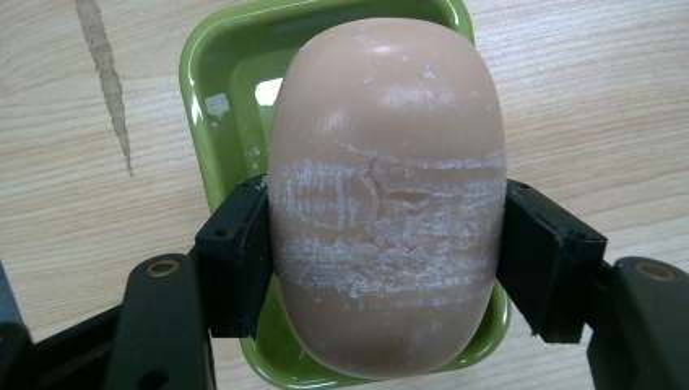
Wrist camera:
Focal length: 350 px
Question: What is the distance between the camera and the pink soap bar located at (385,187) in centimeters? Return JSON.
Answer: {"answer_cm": 6.6}

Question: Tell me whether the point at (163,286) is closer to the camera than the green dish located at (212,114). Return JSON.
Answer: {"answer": true}

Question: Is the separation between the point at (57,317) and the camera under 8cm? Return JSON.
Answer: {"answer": false}

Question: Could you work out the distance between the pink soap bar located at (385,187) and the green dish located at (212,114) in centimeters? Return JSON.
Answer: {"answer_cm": 7.7}

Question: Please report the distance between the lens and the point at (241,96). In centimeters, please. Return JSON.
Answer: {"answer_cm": 13.3}

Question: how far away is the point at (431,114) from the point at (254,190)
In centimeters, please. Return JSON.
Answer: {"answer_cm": 4.4}

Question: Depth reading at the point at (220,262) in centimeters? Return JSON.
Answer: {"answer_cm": 6.6}

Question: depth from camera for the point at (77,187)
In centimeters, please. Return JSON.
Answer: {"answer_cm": 15.3}

